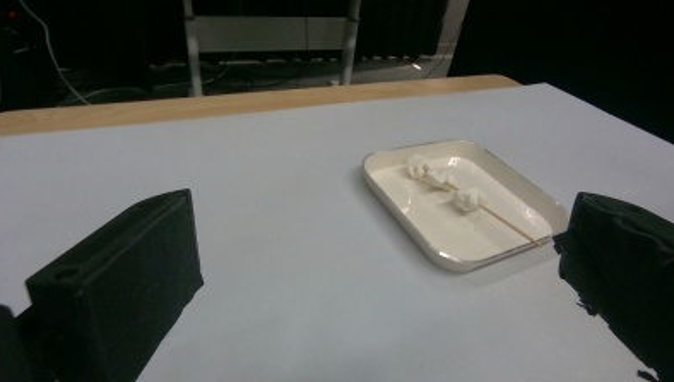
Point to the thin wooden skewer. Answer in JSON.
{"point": [510, 225]}

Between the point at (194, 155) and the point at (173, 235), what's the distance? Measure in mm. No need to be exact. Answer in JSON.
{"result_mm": 302}

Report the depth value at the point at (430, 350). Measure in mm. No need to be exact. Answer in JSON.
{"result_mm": 225}

